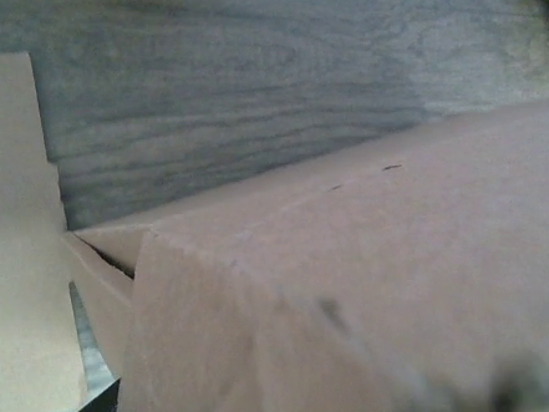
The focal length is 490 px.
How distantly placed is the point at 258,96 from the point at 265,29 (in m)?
0.047

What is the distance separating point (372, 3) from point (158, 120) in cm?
18.7

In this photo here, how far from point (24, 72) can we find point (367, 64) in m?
0.216

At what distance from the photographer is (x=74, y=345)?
0.234m

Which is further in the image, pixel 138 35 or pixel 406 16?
pixel 406 16

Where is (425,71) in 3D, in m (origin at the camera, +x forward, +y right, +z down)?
(0.363, 0.112, -0.100)

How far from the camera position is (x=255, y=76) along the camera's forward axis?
304mm

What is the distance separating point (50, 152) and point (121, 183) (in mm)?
38

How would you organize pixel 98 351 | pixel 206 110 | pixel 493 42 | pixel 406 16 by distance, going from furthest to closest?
pixel 493 42
pixel 406 16
pixel 206 110
pixel 98 351

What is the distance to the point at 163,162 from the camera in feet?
0.885

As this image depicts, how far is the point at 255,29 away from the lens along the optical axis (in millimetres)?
310

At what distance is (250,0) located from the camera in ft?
1.027

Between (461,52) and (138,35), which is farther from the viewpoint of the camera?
(461,52)

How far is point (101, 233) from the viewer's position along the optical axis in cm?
22.5

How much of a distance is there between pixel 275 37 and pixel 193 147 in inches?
3.75

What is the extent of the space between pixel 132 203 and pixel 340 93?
0.156m

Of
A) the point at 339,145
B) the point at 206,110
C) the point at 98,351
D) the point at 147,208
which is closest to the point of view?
the point at 98,351

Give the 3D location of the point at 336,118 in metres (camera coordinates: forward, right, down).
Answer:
(0.322, 0.041, -0.057)

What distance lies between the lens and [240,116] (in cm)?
29.4

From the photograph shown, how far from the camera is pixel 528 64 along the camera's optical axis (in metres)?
0.413

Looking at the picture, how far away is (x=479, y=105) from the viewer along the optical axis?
380mm

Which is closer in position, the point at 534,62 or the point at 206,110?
the point at 206,110

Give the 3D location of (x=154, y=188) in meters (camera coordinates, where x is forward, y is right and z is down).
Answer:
(0.265, -0.065, -0.009)
